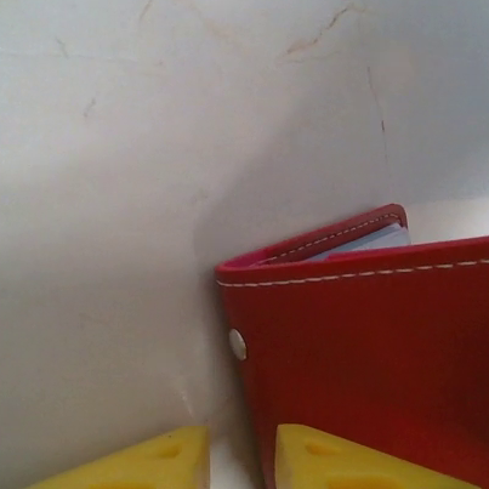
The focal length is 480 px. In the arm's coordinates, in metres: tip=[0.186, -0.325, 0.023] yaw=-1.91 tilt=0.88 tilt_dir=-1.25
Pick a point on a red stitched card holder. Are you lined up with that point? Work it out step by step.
Red stitched card holder: pixel (461, 358)
Going straight down, the gripper lands at: (212, 437)
Error right in the picture ≈ 0.015 m
Error up in the picture ≈ 0.019 m
Picture right, in the arm's axes = (cos(yaw), sin(yaw)) = (cos(-1.91), sin(-1.91)) = (-0.333, -0.943)
Picture up, in the arm's axes = (-sin(yaw), cos(yaw)) = (0.943, -0.333)
Move = error right × picture right + error up × picture up = 0.015 × (-0.333, -0.943) + 0.019 × (0.943, -0.333) = (0.013, -0.020) m
Target = tip + move = (0.186, -0.325) + (0.013, -0.020) = (0.199, -0.345) m
Length of the move = √(0.013² + (-0.020)²) = 0.024 m
Lined up (within 0.02 m)? 0.024 ≥ 0.02, so no
